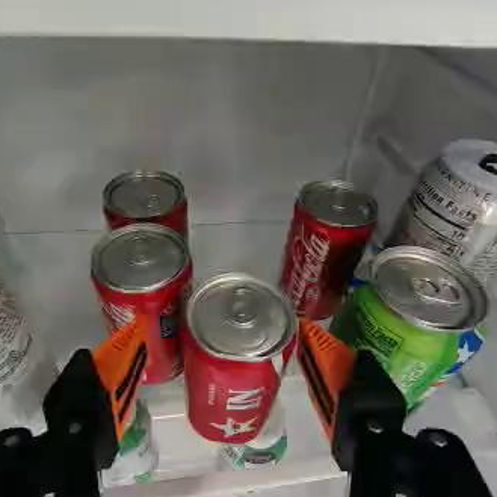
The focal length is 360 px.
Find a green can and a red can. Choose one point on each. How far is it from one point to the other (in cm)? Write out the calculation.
Green can: pixel (422, 302), depth: about 16.6 cm
Red can: pixel (240, 321), depth: about 17.4 cm
Offset across the image: about 8.4 cm
Depth offset = 17.4 - 16.6 = 0.8 cm
Distance = sqrt(offset across the image^2 + depth offset^2) = sqrt(8.4^2 + 0.8^2) = 8.4 cm
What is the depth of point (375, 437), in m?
0.117
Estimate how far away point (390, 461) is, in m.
0.110
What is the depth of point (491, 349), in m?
0.240
